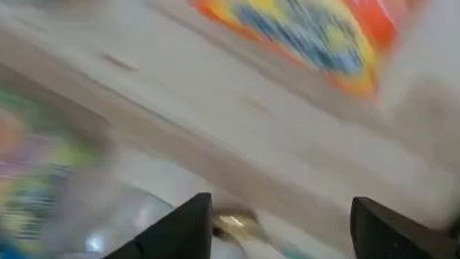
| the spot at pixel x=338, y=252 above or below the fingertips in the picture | below |
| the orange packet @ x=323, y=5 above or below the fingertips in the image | above |
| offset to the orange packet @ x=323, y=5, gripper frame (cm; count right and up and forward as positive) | +4, +6, +17 |
